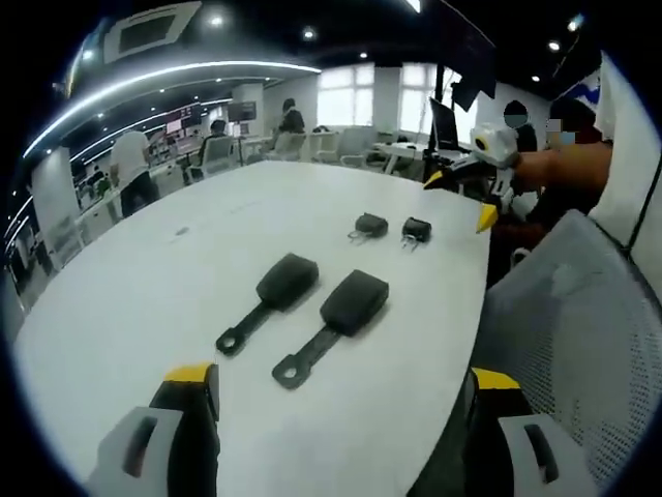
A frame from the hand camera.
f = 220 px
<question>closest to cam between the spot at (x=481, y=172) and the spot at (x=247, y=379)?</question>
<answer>the spot at (x=247, y=379)</answer>
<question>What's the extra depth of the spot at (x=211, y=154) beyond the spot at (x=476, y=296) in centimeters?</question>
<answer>148.4 centimetres</answer>
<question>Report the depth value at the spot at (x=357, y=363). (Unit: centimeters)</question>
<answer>21.6 centimetres</answer>
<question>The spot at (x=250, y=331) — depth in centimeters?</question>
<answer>24.4 centimetres</answer>
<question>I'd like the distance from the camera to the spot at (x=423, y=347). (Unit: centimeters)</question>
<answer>23.0 centimetres</answer>
